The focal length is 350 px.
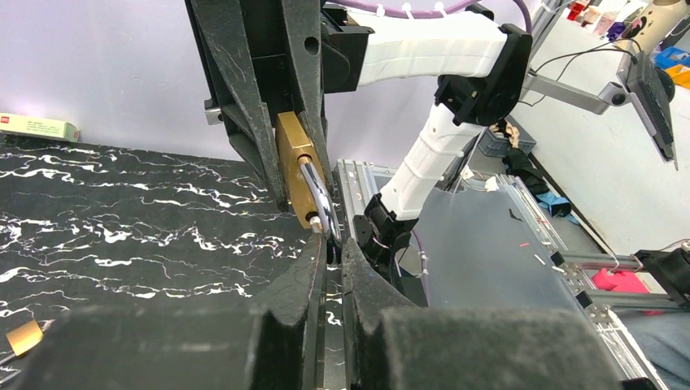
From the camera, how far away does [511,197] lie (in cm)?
99.2

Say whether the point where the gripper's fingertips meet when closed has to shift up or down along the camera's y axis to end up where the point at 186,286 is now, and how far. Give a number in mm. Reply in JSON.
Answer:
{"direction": "down", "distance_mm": 123}

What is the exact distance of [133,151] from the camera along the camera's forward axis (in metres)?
0.740

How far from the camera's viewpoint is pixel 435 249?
766mm

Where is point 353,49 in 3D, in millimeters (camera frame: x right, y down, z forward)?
(13, -131, 309)

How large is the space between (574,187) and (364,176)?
224.2 centimetres

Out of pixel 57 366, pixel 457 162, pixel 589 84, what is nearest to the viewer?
pixel 57 366

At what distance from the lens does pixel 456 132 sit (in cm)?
48.6

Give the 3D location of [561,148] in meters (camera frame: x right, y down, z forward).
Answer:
(1.644, -0.371, 2.577)

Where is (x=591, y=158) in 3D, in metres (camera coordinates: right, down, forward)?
(1.704, -0.272, 2.347)

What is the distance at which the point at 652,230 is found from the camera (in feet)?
6.522

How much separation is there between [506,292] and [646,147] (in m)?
2.015

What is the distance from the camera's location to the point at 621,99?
28.50 inches

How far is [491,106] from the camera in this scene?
44.1 cm

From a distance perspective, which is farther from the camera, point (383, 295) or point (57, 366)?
point (383, 295)

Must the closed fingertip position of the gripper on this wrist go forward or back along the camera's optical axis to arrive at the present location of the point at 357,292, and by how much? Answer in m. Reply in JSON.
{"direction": "back", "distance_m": 0.066}

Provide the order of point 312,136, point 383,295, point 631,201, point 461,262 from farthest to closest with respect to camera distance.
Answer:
point 631,201
point 461,262
point 312,136
point 383,295

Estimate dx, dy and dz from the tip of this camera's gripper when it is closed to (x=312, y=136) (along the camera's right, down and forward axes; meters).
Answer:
(-0.011, -0.049, 0.033)

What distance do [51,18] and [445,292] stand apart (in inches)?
33.91

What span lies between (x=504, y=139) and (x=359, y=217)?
2.227 m

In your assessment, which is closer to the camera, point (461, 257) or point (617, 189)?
point (461, 257)

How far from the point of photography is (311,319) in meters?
0.062

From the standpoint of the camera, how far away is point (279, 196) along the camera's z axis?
180mm

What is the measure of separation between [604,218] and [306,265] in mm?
2750

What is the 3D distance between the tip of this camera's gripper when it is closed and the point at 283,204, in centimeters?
4.4

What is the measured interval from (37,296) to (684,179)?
2.667m

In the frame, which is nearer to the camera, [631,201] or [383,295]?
[383,295]
